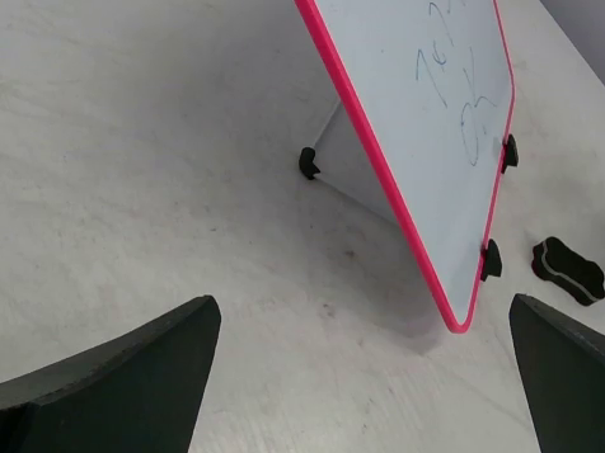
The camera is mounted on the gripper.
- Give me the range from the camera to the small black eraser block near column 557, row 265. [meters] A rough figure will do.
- About 0.44 m from the camera.
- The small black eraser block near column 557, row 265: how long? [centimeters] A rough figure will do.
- Looks like 7 cm.
